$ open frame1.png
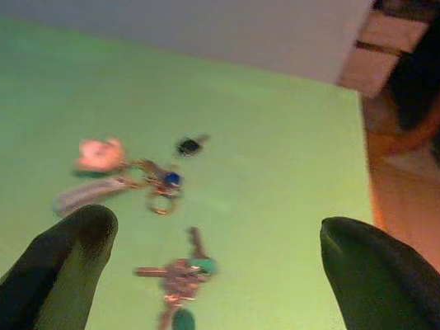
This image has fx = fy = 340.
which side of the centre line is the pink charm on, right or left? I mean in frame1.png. Left
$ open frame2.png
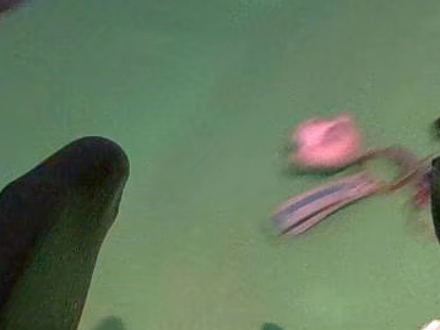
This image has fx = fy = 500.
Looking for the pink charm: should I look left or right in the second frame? Right
